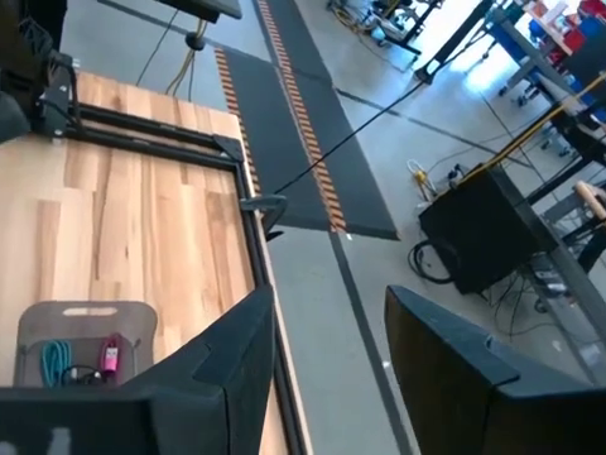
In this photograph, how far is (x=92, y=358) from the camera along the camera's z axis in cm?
49.3

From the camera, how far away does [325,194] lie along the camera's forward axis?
2547 millimetres

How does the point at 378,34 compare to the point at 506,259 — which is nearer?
the point at 506,259

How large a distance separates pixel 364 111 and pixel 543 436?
3686 mm

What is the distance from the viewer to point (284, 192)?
7.683ft

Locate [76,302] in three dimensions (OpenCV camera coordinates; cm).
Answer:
(-25.1, 8.3, 44.8)

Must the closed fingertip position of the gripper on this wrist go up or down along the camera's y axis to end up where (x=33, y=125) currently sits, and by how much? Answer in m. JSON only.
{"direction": "up", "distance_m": 0.176}

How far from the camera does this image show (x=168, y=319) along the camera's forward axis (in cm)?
58.0

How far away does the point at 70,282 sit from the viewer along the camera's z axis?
535mm

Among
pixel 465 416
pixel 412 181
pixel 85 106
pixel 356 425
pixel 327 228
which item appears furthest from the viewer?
pixel 412 181

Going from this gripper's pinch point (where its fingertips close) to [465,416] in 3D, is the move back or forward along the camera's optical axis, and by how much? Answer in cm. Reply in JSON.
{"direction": "back", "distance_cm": 4.4}

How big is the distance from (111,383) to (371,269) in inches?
78.21

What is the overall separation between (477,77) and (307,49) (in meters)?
3.32

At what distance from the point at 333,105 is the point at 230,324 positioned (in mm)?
3402

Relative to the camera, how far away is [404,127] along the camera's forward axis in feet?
12.58

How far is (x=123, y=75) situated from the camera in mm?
2175

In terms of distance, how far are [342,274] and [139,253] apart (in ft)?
5.49

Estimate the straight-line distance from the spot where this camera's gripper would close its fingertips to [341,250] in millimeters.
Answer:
2218

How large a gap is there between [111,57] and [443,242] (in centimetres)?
227.3

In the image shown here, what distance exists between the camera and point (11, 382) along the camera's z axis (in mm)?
441

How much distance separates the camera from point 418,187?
10.732ft

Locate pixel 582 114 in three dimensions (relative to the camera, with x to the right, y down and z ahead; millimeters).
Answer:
(1821, -736, 2688)

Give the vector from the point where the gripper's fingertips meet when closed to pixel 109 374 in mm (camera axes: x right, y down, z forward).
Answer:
(-239, 155, 370)

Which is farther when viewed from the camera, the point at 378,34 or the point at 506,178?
the point at 378,34

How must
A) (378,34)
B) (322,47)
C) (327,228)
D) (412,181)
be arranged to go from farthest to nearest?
(378,34) > (322,47) > (412,181) > (327,228)

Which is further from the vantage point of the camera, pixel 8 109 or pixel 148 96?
pixel 148 96

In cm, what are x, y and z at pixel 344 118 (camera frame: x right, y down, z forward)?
(32.7, -87.3, 329.9)
